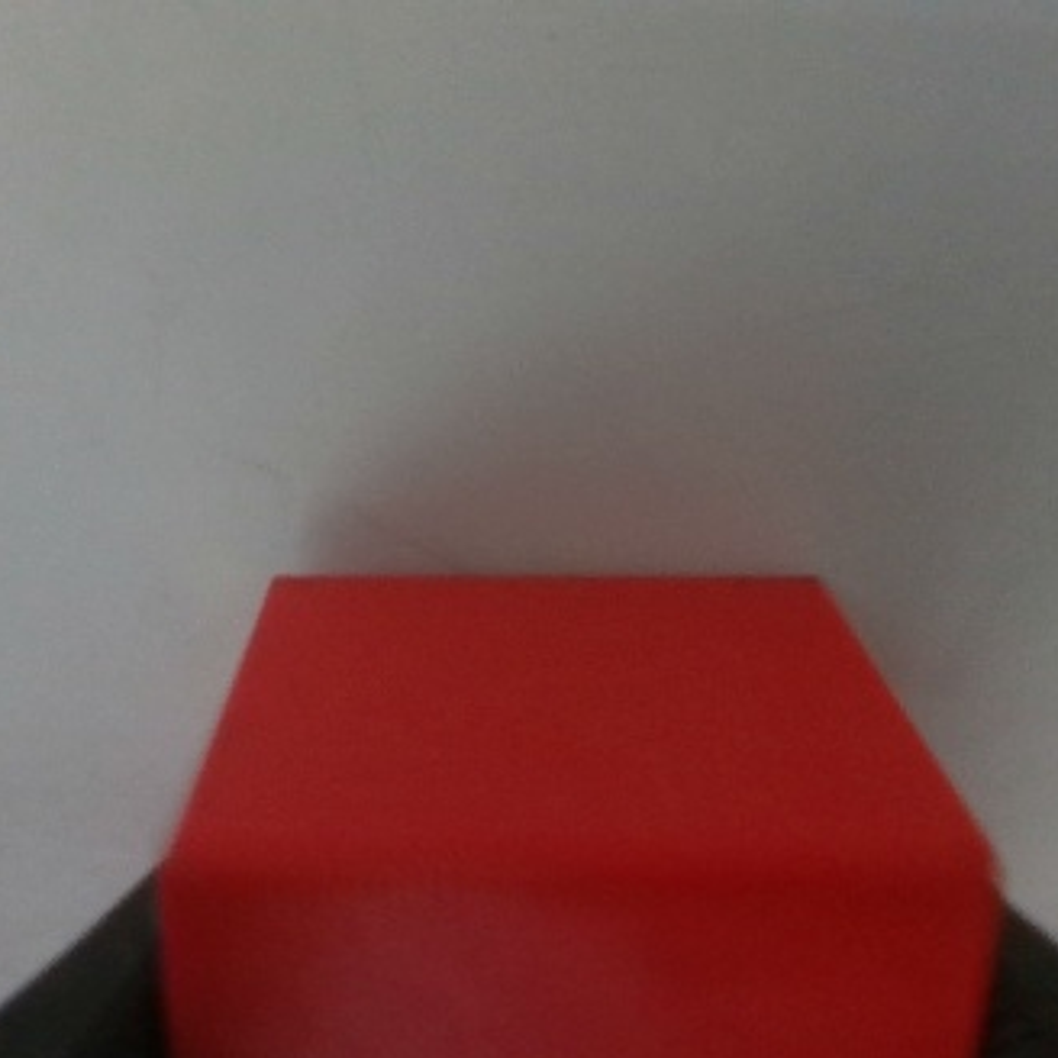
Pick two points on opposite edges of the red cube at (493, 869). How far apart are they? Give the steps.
Actual size ≈ 5.0 cm
Opposite edges: (162, 869), (995, 869)
Apparent size = 995 - 162 = 833 px
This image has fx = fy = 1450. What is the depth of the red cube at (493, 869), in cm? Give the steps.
Depth = focal length × actual size / apparent size = 1450 × 5.0 / 833 = 8.7 cm
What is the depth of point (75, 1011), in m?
0.090
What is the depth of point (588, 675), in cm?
11.1
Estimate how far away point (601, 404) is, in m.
0.129
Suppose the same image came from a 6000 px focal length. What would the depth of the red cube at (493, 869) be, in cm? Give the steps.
Depth = focal length × actual size / apparent size = 6000 × 5.0 / 833 = 36.0 cm
